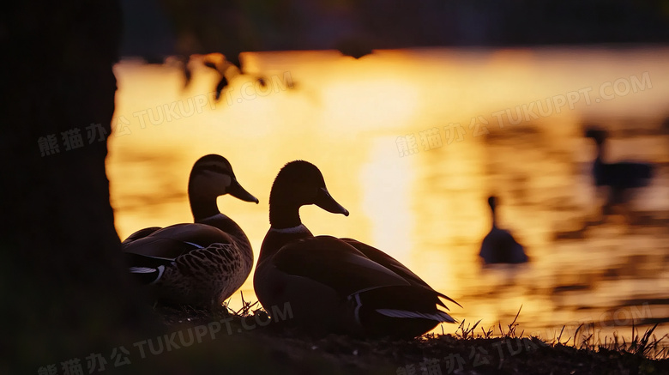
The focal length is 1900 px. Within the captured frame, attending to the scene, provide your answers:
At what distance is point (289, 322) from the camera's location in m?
11.5

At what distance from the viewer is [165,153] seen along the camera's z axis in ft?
154

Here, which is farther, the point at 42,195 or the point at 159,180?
the point at 159,180

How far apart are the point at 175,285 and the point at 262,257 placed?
2.32ft

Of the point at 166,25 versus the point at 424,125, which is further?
the point at 424,125

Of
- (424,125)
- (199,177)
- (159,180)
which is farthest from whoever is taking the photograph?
(424,125)

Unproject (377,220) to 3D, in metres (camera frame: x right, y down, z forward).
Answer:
(0.65, 0.51, 28.66)

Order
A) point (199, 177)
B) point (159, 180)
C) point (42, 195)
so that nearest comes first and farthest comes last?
point (42, 195) → point (199, 177) → point (159, 180)

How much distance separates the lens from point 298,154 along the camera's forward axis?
1710 inches

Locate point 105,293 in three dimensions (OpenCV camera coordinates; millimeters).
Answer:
(-1173, 542, 9734)

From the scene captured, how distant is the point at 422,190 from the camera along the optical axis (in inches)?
1390

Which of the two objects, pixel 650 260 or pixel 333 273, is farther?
pixel 650 260

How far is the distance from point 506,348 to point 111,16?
10.1 feet

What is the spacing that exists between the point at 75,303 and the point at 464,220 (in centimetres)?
2080

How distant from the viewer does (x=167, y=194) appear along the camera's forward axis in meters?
33.6

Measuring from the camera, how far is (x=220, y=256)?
42.2 ft

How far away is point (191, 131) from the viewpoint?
56437mm

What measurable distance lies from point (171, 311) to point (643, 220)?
58.1 ft

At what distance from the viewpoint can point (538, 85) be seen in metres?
74.4

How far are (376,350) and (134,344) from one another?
1733 mm

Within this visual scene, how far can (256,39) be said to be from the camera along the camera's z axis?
942 cm

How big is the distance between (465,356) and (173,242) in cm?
270

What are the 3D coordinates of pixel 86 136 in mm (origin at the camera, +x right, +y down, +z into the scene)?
(-1255, -256, 9586)
